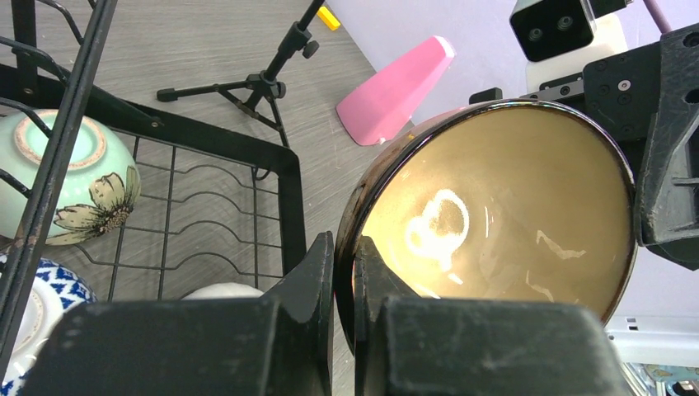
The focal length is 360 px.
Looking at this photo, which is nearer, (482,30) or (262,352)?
(262,352)

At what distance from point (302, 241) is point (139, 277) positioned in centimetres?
16.7

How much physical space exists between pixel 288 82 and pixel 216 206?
10.81 inches

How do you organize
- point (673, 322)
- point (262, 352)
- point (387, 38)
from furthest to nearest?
point (387, 38) > point (673, 322) > point (262, 352)

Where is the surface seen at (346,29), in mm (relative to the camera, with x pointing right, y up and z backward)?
(-7, 386, -808)

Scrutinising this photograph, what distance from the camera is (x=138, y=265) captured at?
1.087ft

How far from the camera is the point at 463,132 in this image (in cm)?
13.6

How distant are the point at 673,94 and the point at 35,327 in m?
0.37

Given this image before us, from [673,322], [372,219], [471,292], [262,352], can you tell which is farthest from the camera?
[673,322]

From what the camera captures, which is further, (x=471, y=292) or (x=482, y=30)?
(x=482, y=30)

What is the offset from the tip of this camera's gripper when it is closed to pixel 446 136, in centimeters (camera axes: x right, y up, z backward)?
(4.0, 4.2, 1.4)

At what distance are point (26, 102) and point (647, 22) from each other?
30.74 inches

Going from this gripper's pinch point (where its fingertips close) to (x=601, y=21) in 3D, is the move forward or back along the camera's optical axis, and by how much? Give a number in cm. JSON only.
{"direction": "forward", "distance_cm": 6.8}

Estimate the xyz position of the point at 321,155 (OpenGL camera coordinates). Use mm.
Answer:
(-43, 67, -554)

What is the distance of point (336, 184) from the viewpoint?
54.4 centimetres

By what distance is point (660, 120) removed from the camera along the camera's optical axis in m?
0.16

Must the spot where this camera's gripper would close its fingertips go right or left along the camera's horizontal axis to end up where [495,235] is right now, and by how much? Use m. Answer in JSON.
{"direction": "right", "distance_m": 0.071}

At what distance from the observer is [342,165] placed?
57.3cm

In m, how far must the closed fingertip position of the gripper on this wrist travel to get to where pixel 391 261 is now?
0.02

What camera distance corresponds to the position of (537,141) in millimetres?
142

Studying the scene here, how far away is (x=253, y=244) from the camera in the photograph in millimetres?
415

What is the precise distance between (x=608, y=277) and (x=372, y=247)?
0.375 feet

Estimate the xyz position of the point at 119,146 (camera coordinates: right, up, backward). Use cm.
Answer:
(-20.5, 4.7, -31.5)

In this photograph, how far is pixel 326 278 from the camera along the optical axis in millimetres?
98

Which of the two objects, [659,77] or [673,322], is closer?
[659,77]

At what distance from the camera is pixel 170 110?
42.9 centimetres
